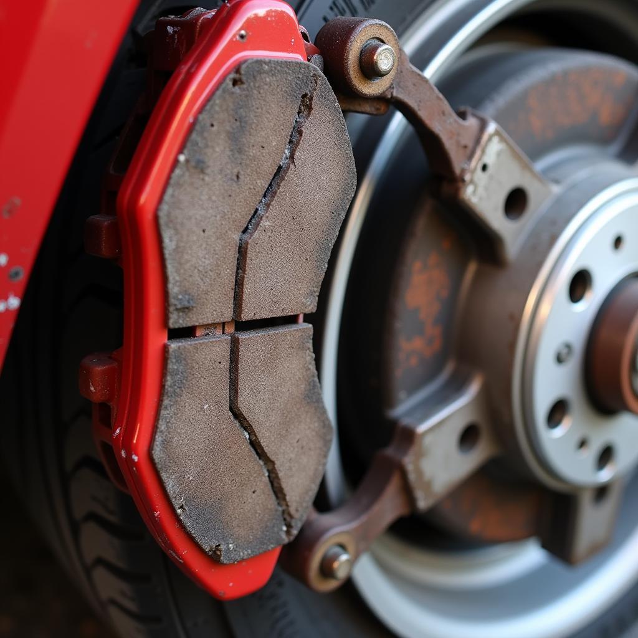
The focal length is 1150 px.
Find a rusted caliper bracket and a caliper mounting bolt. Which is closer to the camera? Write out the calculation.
Rusted caliper bracket: pixel (504, 224), depth ≈ 45.9 cm
Caliper mounting bolt: pixel (376, 59), depth ≈ 37.2 cm
Compare the depths: 37.2 < 45.9
Answer: caliper mounting bolt
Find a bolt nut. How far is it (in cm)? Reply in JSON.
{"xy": [336, 562], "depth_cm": 42.8}
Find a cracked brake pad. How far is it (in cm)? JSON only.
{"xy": [240, 273], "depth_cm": 35.6}
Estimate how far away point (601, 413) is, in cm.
50.6
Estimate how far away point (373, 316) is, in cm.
45.9
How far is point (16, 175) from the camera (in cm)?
31.8
